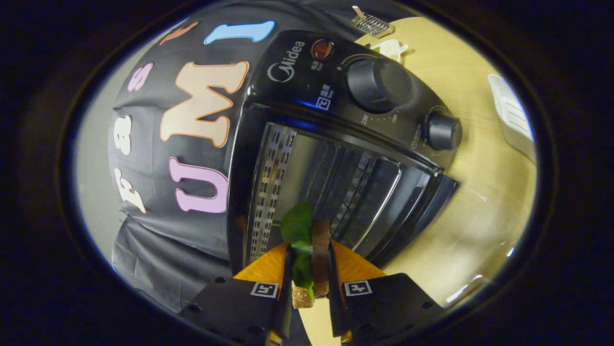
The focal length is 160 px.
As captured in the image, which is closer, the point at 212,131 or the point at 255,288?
the point at 255,288

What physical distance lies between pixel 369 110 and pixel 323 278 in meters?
0.13

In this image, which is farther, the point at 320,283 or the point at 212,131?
the point at 212,131

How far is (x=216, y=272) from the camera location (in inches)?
23.11

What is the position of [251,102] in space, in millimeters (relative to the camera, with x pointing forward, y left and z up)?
(60, 27, 40)

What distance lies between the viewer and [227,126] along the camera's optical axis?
0.47m

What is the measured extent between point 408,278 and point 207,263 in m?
0.97

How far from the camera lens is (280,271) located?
0.08 meters

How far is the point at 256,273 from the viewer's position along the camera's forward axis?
0.259 ft

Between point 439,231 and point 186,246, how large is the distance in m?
1.09

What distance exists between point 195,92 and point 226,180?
0.44 m

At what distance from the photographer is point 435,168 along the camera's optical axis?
106 millimetres

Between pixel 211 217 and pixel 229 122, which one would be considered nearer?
pixel 229 122

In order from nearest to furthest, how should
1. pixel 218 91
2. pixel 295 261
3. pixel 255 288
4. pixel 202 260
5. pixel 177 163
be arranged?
pixel 255 288 → pixel 295 261 → pixel 218 91 → pixel 177 163 → pixel 202 260

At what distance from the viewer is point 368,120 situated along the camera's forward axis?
7.2cm

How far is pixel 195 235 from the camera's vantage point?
0.62 m

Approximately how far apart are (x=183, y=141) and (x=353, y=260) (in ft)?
2.19

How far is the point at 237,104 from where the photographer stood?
1.474ft

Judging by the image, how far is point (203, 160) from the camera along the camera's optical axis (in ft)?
1.66

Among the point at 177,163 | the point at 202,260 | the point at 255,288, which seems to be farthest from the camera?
the point at 202,260

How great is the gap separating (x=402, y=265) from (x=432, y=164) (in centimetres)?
15.2

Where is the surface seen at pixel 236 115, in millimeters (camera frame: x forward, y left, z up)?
(467, 261, 257)

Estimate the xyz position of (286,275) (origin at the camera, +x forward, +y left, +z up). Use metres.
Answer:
(0.080, 0.015, -0.069)
